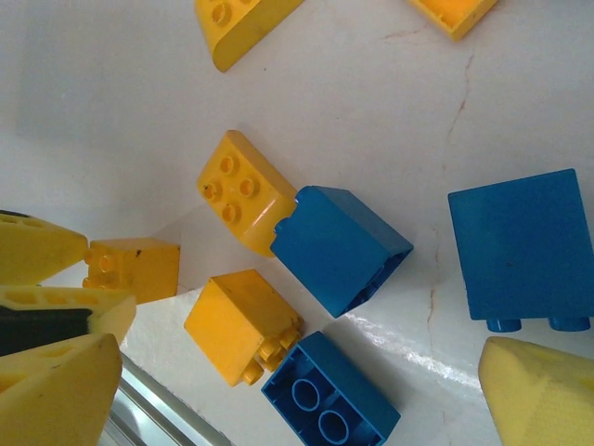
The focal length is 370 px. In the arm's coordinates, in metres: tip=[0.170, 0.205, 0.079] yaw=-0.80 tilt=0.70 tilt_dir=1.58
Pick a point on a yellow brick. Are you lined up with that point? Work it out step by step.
Yellow brick: pixel (242, 324)
Where the gripper would land if it went straight down: (385, 303)
Offset right in the picture ~ -0.051 m
Offset up in the picture ~ -0.010 m
Picture right, in the arm's axes = (cos(yaw), sin(yaw)) = (cos(-0.80), sin(-0.80)) = (0.697, -0.717)
Picture up, in the arm's axes = (-sin(yaw), cos(yaw)) = (0.717, 0.697)
Move = offset right * picture right + offset up * picture up = -0.051 * (0.697, -0.717) + (-0.010) * (0.717, 0.697) = (-0.043, 0.030) m
New position = tip + move = (0.170, 0.205) + (-0.043, 0.030) = (0.127, 0.235) m
Distance to move = sqrt((-0.043)**2 + 0.030**2) = 0.052 m
Lined up (within 0.02 m)? 0.052 >= 0.02, so no
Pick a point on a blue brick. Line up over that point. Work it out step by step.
Blue brick: pixel (522, 237)
Where the gripper would land if it went straight down: (385, 303)
Offset right in the picture ~ 0.049 m
Offset up in the picture ~ 0.029 m
Picture right, in the arm's axes = (cos(yaw), sin(yaw)) = (cos(-0.80), sin(-0.80)) = (0.697, -0.717)
Picture up, in the arm's axes = (-sin(yaw), cos(yaw)) = (0.717, 0.697)
Move = offset right * picture right + offset up * picture up = 0.049 * (0.697, -0.717) + 0.029 * (0.717, 0.697) = (0.055, -0.015) m
New position = tip + move = (0.170, 0.205) + (0.055, -0.015) = (0.225, 0.190) m
Distance to move = sqrt(0.055**2 + (-0.015)**2) = 0.057 m
Lined up already (within 0.02 m)? 0.057 >= 0.02, so no
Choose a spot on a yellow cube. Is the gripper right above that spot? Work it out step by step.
Yellow cube: pixel (242, 186)
Where the gripper would land if it went straight down: (385, 303)
Offset right in the picture ~ -0.059 m
Offset up in the picture ~ 0.049 m
Picture right, in the arm's axes = (cos(yaw), sin(yaw)) = (cos(-0.80), sin(-0.80)) = (0.697, -0.717)
Picture up, in the arm's axes = (-sin(yaw), cos(yaw)) = (0.717, 0.697)
Move = offset right * picture right + offset up * picture up = -0.059 * (0.697, -0.717) + 0.049 * (0.717, 0.697) = (-0.006, 0.076) m
New position = tip + move = (0.170, 0.205) + (-0.006, 0.076) = (0.164, 0.281) m
Distance to move = sqrt((-0.006)**2 + 0.076**2) = 0.076 m
Lined up (within 0.02 m)? 0.076 >= 0.02, so no
